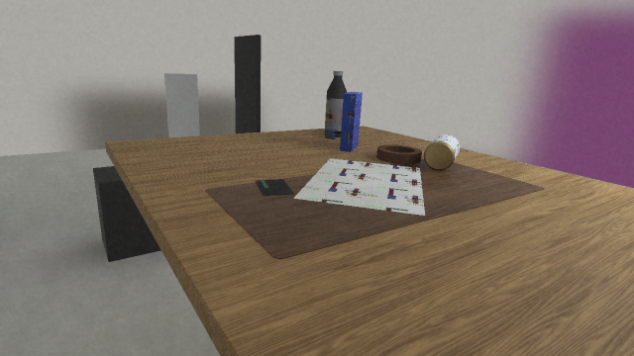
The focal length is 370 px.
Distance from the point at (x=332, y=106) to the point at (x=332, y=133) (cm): 8.7 centimeters
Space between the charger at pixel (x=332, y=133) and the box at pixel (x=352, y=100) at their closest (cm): 6.1 centimeters
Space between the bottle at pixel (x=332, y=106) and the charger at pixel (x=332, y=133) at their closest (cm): 1.2 centimeters
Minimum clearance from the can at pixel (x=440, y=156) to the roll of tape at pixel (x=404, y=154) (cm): 1.5 centimeters
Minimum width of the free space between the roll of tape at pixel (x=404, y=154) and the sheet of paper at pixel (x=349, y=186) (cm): 1.9 centimeters
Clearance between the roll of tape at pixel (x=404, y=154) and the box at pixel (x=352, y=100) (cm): 7.0 centimeters
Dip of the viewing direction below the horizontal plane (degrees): 17 deg
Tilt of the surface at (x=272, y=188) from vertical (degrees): 90 deg
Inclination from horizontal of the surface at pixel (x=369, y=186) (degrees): 0 deg
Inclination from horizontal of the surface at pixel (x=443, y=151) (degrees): 89 deg
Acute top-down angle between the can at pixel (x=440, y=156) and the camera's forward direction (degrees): 25 deg
